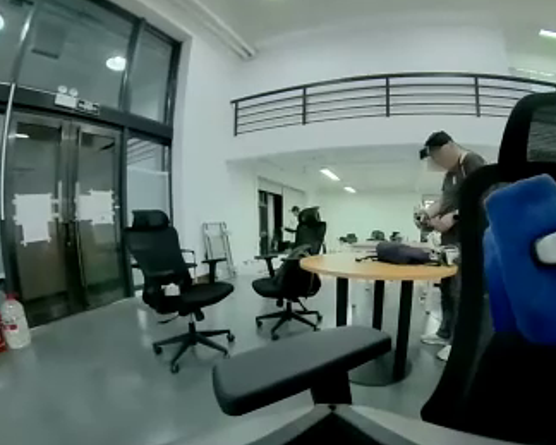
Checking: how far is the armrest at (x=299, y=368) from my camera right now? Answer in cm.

24 centimetres

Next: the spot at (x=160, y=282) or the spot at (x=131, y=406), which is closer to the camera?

The spot at (x=131, y=406)

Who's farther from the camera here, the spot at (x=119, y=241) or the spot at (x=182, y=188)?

The spot at (x=182, y=188)

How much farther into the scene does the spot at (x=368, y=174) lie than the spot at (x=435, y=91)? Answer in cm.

204 centimetres

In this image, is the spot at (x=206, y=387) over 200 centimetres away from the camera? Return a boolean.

False

